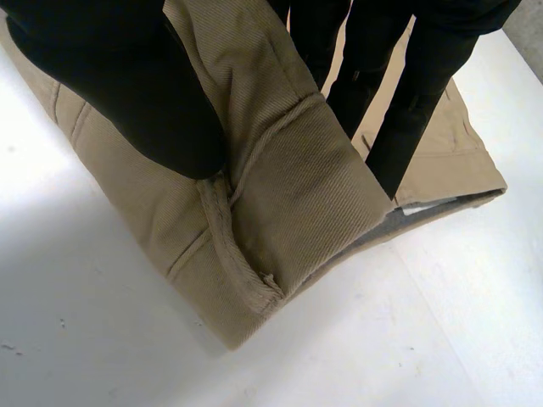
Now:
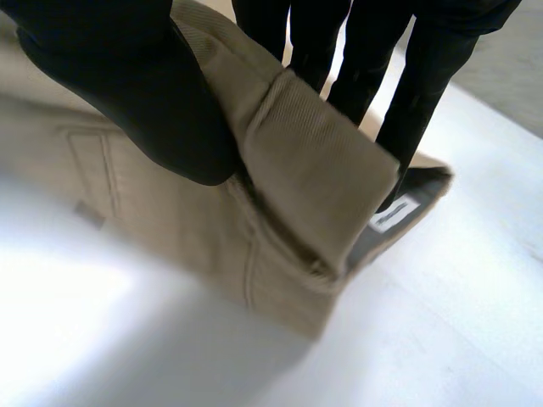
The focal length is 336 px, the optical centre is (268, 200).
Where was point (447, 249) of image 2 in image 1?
[460, 240]
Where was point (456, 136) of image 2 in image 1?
[522, 139]
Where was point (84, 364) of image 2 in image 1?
[47, 188]
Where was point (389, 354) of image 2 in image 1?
[357, 308]
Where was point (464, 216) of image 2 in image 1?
[492, 217]
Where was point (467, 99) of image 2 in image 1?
out of view
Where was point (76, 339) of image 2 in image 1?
[48, 162]
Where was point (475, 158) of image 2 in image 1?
[531, 169]
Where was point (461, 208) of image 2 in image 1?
[494, 208]
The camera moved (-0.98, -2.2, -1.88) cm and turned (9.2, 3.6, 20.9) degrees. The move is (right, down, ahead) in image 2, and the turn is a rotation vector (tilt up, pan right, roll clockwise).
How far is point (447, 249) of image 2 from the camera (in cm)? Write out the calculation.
In image 1: (460, 240)
Lens distortion: small
Without the rotation = (460, 240) rotated by (-9.2, -3.6, -20.9) degrees = (447, 225)
Parallax in y = 225 - 249 = -24 px
Pixels from centre = 225 - 200 = 25 px
Depth = (focal length * move down - pixels from centre * move ahead) / parallax = (336 * (-2.2) - 25 * (-1.88)) / (-24) = (-739.2 - (-47)) / (-24) = -692.2 / (-24) = 28.8 cm
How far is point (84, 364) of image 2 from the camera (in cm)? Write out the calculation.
In image 1: (47, 188)
Lens distortion: small
Without the rotation = (47, 188) rotated by (-9.2, -3.6, -20.9) degrees = (30, 332)
Parallax in x = 30 - 84 = -54 px
Pixels from centre = 30 - 268 = -238 px
Depth = (focal length * move right - pixels from centre * move ahead) / parallax = (336 * (-0.98) - (-238) * (-1.88)) / (-54) = (-329.28 - 447.44) / (-54) = -776.72 / (-54) = 14.4 cm
